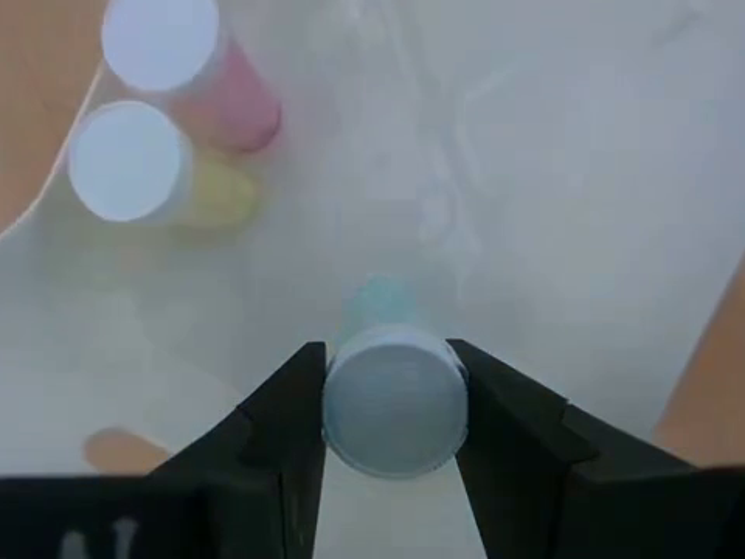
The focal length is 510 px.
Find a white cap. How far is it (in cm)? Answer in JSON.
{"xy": [129, 146], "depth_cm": 10.7}
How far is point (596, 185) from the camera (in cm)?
16.0
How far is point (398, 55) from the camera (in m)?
0.16
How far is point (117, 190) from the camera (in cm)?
10.7
